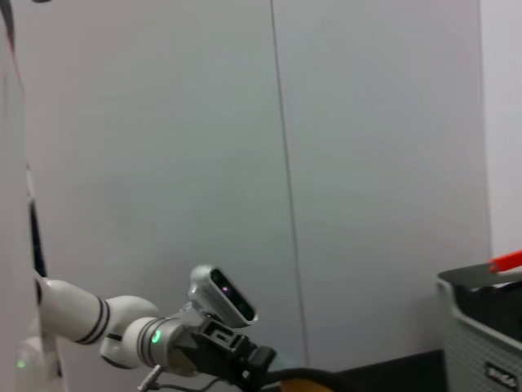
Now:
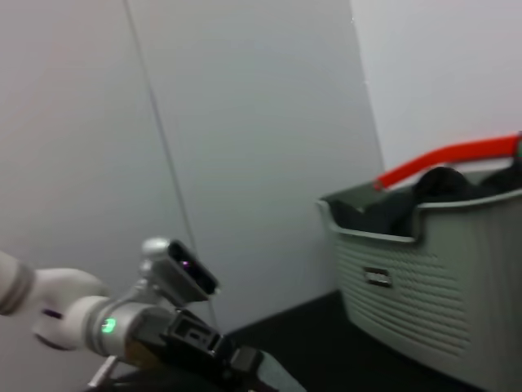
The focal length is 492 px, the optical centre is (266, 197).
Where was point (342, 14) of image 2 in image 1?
[479, 85]
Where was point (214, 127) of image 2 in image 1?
[339, 179]
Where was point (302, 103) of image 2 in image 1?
[424, 167]
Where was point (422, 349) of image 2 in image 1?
out of view
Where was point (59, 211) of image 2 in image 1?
[190, 238]
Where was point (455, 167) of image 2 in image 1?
out of view
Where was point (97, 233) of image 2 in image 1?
[218, 262]
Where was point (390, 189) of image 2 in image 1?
[505, 272]
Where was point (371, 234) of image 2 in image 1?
[504, 338]
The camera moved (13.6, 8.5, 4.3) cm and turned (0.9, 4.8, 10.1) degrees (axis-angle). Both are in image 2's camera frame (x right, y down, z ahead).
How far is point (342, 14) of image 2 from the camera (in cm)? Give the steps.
In image 1: (479, 85)
Lens distortion: small
Corrected for the turn = (479, 85) rotated by (-0.9, -4.8, -10.1) degrees = (410, 65)
Shift in x = 410 - 342 = 68 px
Pixels from centre = 410 - 266 = 144 px
Depth = (focal length × move right - pixels from centre × move ahead) / shift = (492 × 13.6 - 144 × 4.3) / 68 = (6691.2 - 619.2) / 68 = 6072 / 68 = 89.3 cm
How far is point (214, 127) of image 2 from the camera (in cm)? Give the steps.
In image 1: (339, 179)
Lens distortion: small
Corrected for the turn = (339, 179) rotated by (-0.9, -4.8, -10.1) degrees = (294, 178)
Shift in x = 294 - 214 = 80 px
Pixels from centre = 294 - 266 = 28 px
Depth = (focal length × move right - pixels from centre × move ahead) / shift = (492 × 13.6 - 28 × 4.3) / 80 = (6691.2 - 120.4) / 80 = 6570.8 / 80 = 82.1 cm
